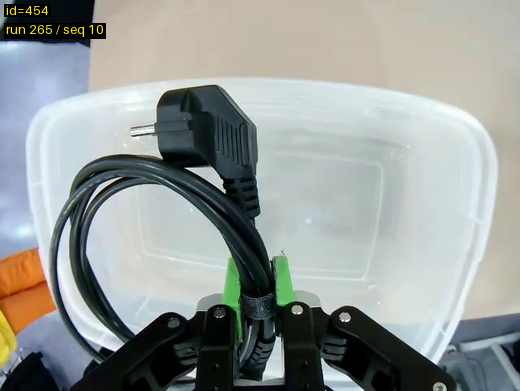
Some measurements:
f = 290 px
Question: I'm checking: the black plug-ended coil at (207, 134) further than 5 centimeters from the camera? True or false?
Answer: True.

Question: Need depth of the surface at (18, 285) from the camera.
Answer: Its depth is about 86.9 centimeters.

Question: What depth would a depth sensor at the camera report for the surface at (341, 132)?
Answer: Depth: 24.9 centimeters.

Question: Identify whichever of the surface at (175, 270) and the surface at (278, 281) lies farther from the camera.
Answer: I'd go with the surface at (175, 270).

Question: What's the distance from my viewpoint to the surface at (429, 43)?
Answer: 21.4 centimeters from the camera.

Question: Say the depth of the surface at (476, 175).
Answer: Estimated at 13.9 centimeters.

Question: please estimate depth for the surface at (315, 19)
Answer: About 22.9 centimeters from the camera.

